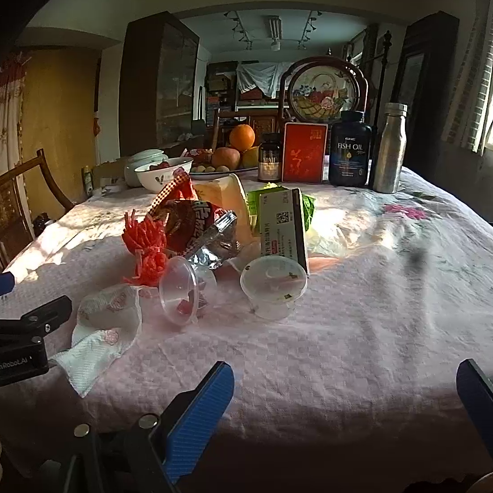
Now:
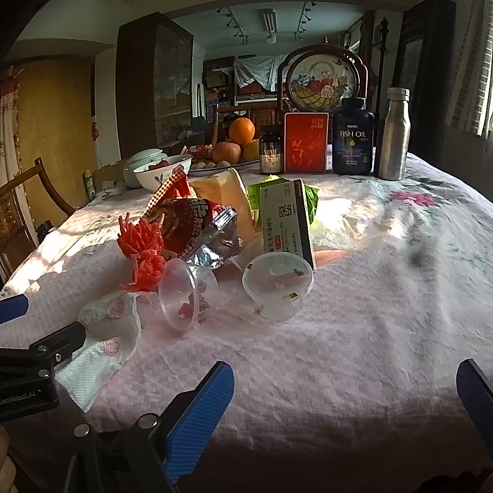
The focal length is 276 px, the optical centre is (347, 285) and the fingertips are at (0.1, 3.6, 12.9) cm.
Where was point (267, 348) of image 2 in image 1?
[261, 344]
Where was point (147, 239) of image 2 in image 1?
[151, 236]
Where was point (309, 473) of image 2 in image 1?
[296, 465]
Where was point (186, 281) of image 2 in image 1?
[187, 278]
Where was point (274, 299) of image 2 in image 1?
[268, 300]
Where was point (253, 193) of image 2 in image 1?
[252, 199]
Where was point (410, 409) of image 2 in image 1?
[394, 405]
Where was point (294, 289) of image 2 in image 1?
[288, 291]
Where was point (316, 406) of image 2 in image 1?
[306, 399]
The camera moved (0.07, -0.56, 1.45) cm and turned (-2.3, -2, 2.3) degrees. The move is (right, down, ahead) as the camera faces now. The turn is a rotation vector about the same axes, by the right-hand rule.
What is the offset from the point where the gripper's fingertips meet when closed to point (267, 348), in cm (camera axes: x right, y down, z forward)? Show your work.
Match in image 1: (261, 344)
Lens distortion: small
Corrected for the turn = (261, 344) rotated by (2.3, 2, -2.3) degrees = (274, 335)
Shift in y = 335 − 348 = -13 px
Pixels from centre = 335 − 285 = 50 px
Depth = (focal length × move down − pixels from centre × move ahead) ÷ shift = (276 × (-0.56) − 50 × 1.45) ÷ (-13) = (-154.56 − 72.5) ÷ (-13) = -227.06 ÷ (-13) = 17.5 cm
Right of the camera ≈ -5.3 cm
Down from the camera ≈ 4.1 cm
From the fingertips = (right, down, depth) − fingertips = (-5.3, 4.1, 17.5) − (0.1, 3.6, 12.9) = (-5.4, 0.5, 4.6) cm
Between the fingers? no
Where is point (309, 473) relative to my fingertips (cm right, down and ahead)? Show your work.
Match in image 1: (296, 465)
Lens distortion: too large to triangulate
Estimated depth ≈ 14.5 cm
Right of the camera ≈ -2.4 cm
Down from the camera ≈ 12.0 cm
From the fingertips = (right, down, depth) − fingertips = (-2.4, 12.0, 14.5) − (0.1, 3.6, 12.9) = (-2.5, 8.4, 1.6) cm
Between the fingers? no
